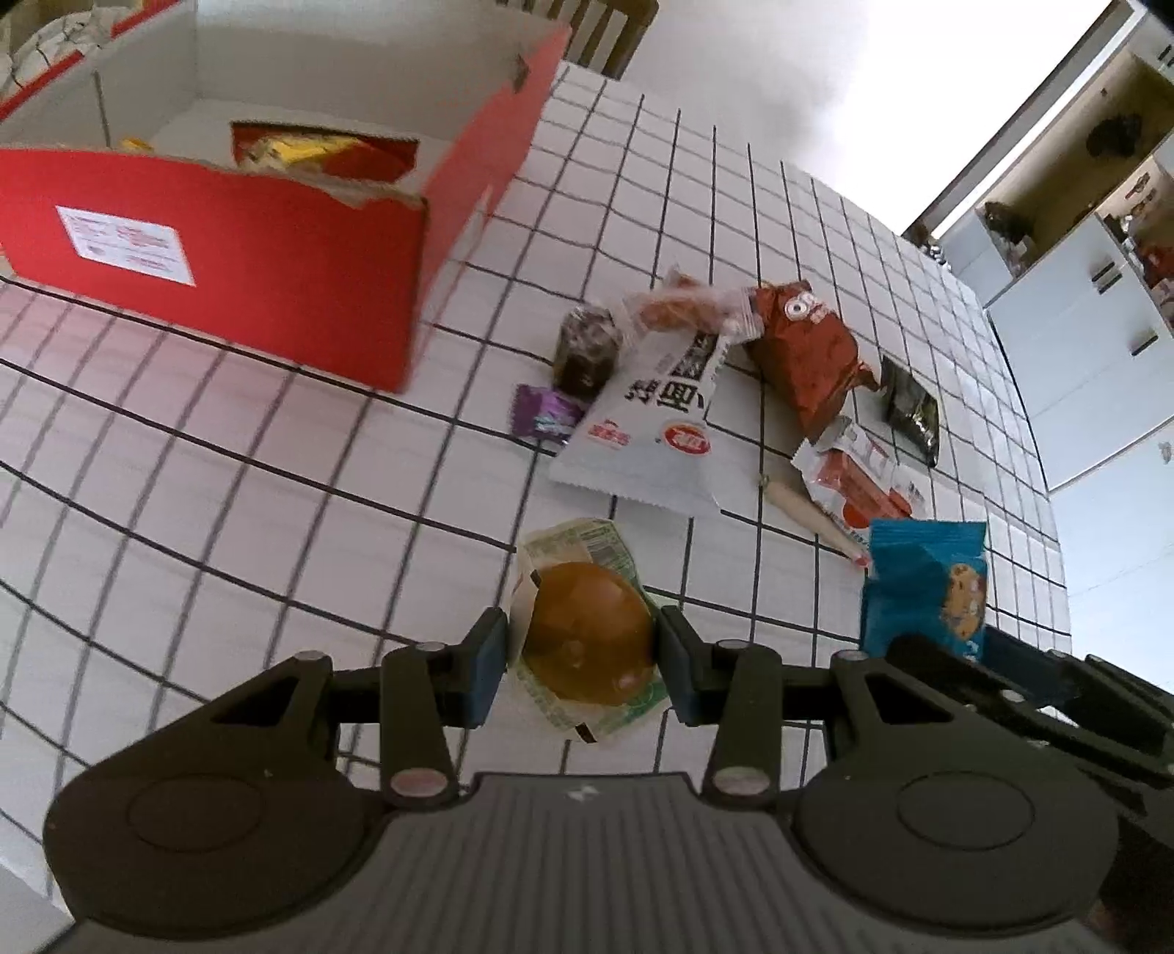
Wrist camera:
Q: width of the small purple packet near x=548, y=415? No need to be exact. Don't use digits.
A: Three centimetres
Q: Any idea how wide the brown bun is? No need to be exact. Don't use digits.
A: Three centimetres
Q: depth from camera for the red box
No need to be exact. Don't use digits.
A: Fifteen centimetres
